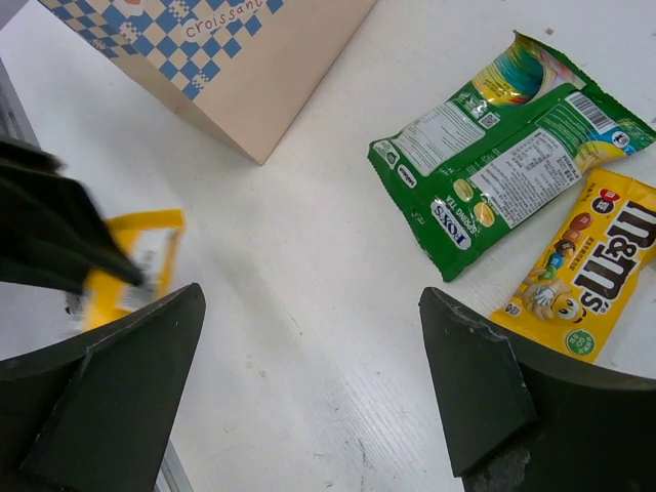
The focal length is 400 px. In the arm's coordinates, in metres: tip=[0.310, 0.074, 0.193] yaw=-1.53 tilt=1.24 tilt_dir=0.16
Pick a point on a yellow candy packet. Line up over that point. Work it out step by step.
Yellow candy packet: pixel (568, 302)
Where the gripper would land: (395, 345)
Offset right in the picture ~ 0.119 m
Offset up in the picture ~ 0.020 m
Picture right, in the arm's axes = (cos(yaw), sin(yaw)) = (cos(-1.53), sin(-1.53)) = (0.041, -0.999)
Picture up, in the arm's axes = (-sin(yaw), cos(yaw)) = (0.999, 0.041)
Move = offset right * picture right + offset up * picture up = 0.119 * (0.041, -0.999) + 0.020 * (0.999, 0.041) = (0.025, -0.118) m
New position = tip + move = (0.310, 0.074) + (0.025, -0.118) = (0.335, -0.044) m
Length of the move = sqrt(0.025**2 + (-0.118)**2) = 0.121 m
Already lined up (within 0.02 m)? 0.121 >= 0.02, so no
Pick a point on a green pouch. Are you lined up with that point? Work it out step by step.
Green pouch: pixel (475, 166)
Where the gripper would land: (395, 345)
Offset right in the picture ~ 0.072 m
Offset up in the picture ~ 0.123 m
Picture right, in the arm's axes = (cos(yaw), sin(yaw)) = (cos(-1.53), sin(-1.53)) = (0.041, -0.999)
Picture up, in the arm's axes = (-sin(yaw), cos(yaw)) = (0.999, 0.041)
Move = offset right * picture right + offset up * picture up = 0.072 * (0.041, -0.999) + 0.123 * (0.999, 0.041) = (0.126, -0.067) m
New position = tip + move = (0.310, 0.074) + (0.126, -0.067) = (0.436, 0.007) m
Length of the move = sqrt(0.126**2 + (-0.067)**2) = 0.143 m
Lined up (within 0.02 m)? 0.143 >= 0.02, so no
